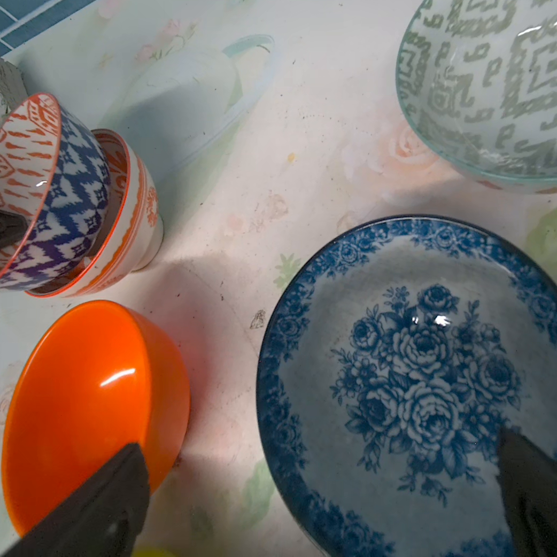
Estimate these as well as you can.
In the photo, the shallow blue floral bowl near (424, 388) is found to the right of the gripper.
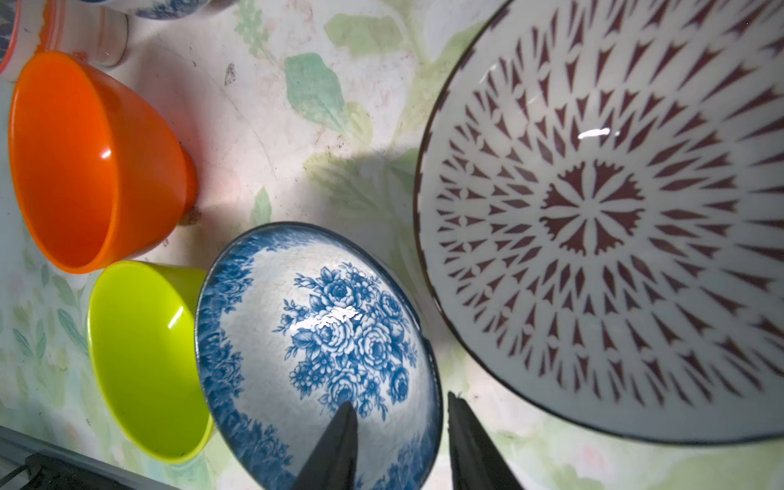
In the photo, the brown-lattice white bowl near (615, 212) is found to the right of the gripper.
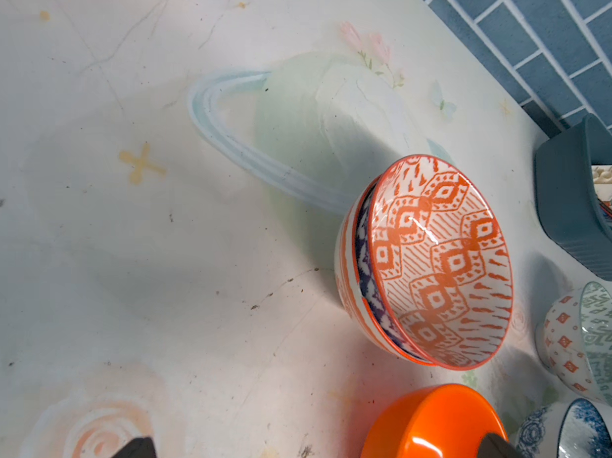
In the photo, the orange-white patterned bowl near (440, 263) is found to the right of the gripper.
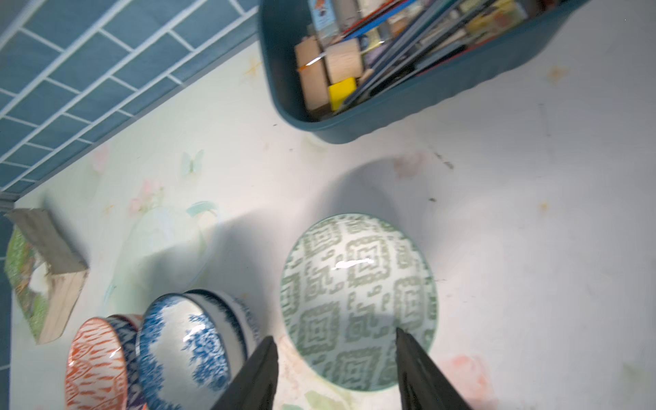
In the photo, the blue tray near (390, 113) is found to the right of the gripper.
